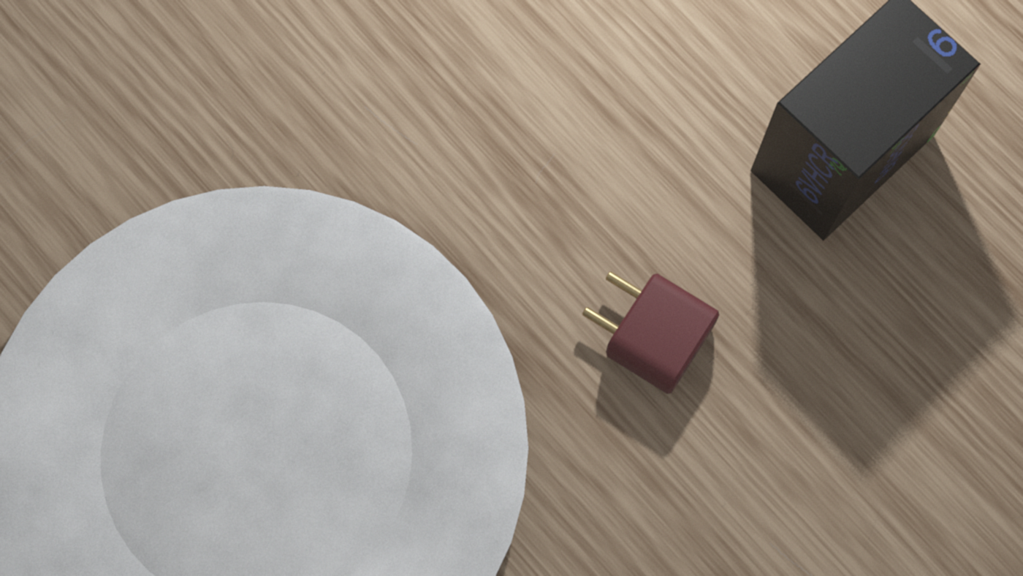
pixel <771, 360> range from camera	778 mm.
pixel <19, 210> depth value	795 mm.
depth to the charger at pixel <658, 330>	756 mm.
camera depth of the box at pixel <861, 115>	721 mm.
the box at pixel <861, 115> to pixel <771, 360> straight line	119 mm.
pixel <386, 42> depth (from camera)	818 mm.
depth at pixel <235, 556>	749 mm.
